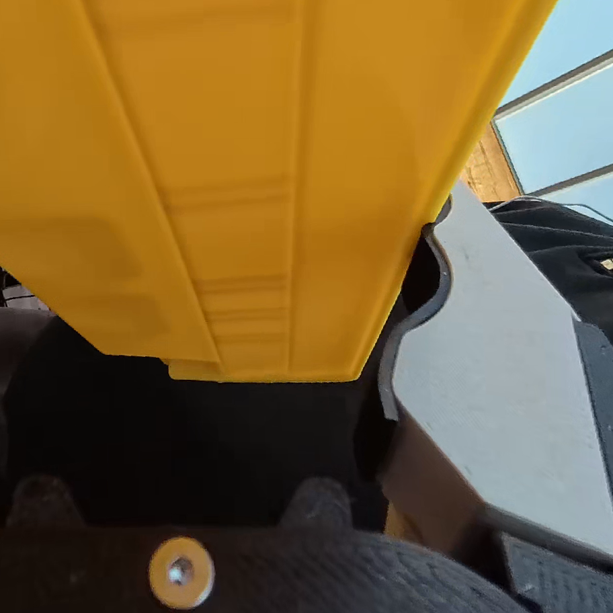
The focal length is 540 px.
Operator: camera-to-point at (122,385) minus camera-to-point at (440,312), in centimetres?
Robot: It's 14.7 cm farther away.
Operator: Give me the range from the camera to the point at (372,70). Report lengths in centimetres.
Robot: Roughly 7.6 cm from the viewpoint.
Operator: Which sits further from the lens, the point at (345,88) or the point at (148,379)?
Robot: That's the point at (148,379).
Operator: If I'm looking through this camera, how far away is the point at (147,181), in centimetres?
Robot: It's about 9.0 cm away.
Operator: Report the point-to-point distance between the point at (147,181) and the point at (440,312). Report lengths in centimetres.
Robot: 5.3 cm or so.
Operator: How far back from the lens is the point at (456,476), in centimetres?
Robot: 7.2 cm or so.
